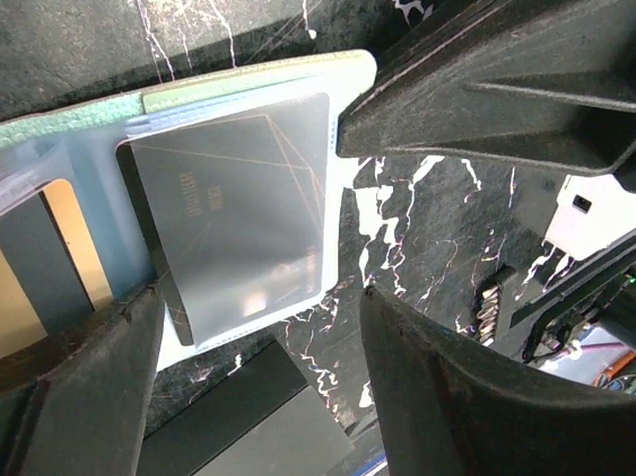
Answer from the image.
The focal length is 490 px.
The straight-line distance between the card holder at pixel (250, 75) and the grey credit card at pixel (233, 221) is 0.043m.
Relative to the camera, the grey credit card at pixel (233, 221) sits at a depth of 0.138m.
For the spot at (158, 196) versus the spot at (89, 413), the deeper object is the spot at (158, 196).
